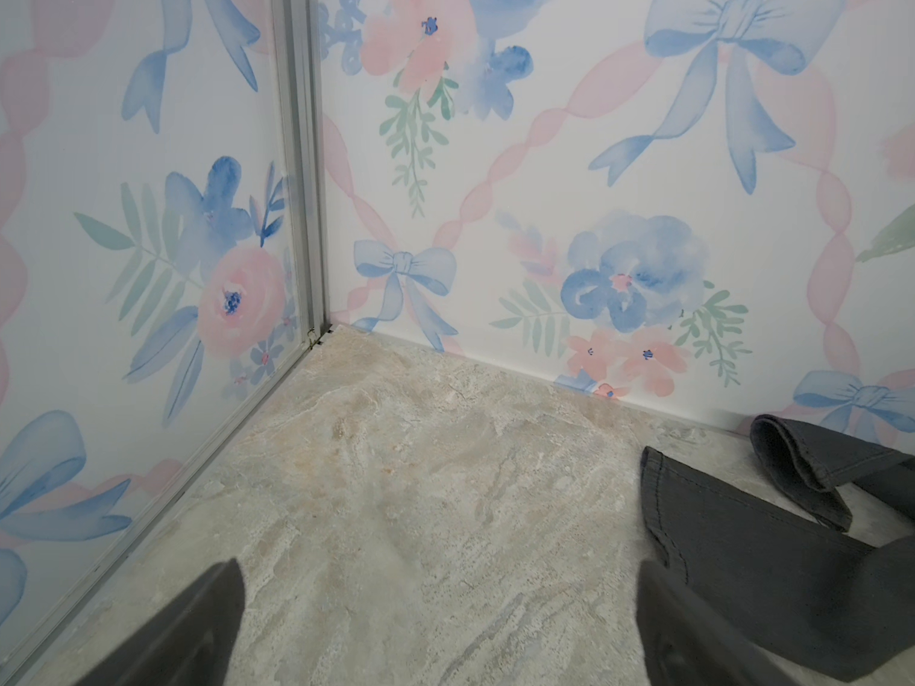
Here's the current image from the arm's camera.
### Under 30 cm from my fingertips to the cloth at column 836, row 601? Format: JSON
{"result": false}

